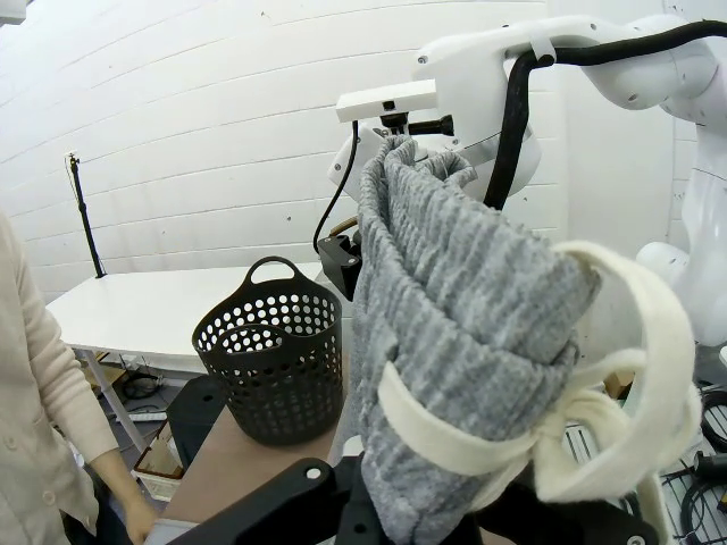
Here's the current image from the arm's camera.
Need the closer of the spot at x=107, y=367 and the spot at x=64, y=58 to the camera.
the spot at x=64, y=58
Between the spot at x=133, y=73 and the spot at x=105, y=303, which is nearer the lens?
the spot at x=105, y=303
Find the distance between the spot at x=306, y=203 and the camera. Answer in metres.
1.66m
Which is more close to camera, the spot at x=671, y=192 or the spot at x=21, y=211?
the spot at x=671, y=192
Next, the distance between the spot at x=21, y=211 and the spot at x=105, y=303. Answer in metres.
1.47m
